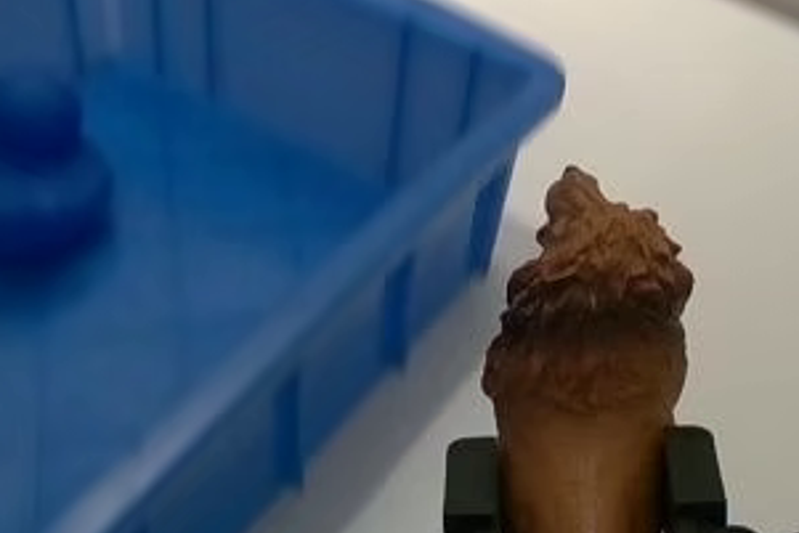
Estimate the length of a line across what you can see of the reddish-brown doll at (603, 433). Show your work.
Actual span: about 2.6 cm
Edges: (495, 419), (663, 441)
Span in the image = sqrt((663 - 495)^2 + (441 - 419)^2) = 169 px
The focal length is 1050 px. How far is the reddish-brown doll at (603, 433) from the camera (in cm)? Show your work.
Distance = focal length * actual span / span in the image = 1050 * 2.6 / 169 = 16.2 cm
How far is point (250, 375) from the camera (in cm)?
19.9
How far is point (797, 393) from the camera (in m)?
0.321
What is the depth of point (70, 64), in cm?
35.4
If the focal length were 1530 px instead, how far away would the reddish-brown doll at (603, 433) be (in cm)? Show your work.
Distance = focal length * actual span / span in the image = 1530 * 2.6 / 169 = 23.5 cm
